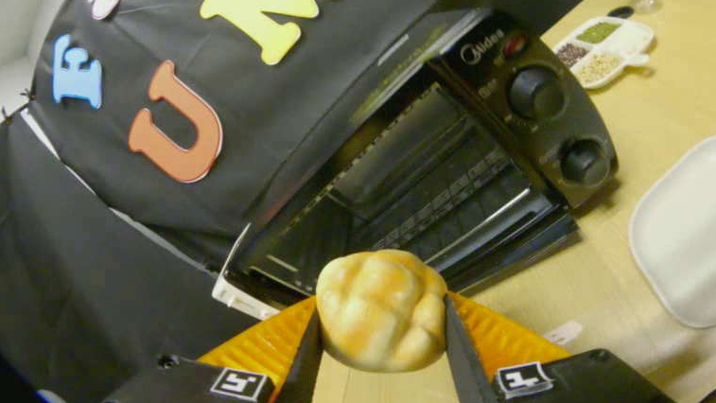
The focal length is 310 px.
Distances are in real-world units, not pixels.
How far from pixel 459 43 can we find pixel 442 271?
23.8cm

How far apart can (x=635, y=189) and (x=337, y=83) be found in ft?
1.88

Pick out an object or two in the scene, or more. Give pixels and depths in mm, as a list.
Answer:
- bun (377, 308): 120 mm

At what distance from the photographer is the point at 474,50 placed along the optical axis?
0.15 m

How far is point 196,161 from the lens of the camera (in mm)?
716

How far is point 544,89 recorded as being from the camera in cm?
14.8

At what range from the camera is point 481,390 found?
0.209 ft

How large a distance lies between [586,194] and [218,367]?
29.0 centimetres

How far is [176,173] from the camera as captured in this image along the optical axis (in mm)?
740

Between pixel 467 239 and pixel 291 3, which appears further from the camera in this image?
pixel 291 3

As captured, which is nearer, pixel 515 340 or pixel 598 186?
pixel 515 340

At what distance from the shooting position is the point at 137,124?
2.152 feet

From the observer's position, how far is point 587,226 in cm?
22.1

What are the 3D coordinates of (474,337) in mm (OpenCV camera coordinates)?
(43, 60, 98)

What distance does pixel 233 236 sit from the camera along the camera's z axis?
909 mm

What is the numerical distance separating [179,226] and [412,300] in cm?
96.7

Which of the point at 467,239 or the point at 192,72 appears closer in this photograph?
the point at 467,239

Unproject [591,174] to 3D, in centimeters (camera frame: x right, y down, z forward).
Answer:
(18.1, -2.0, 18.2)
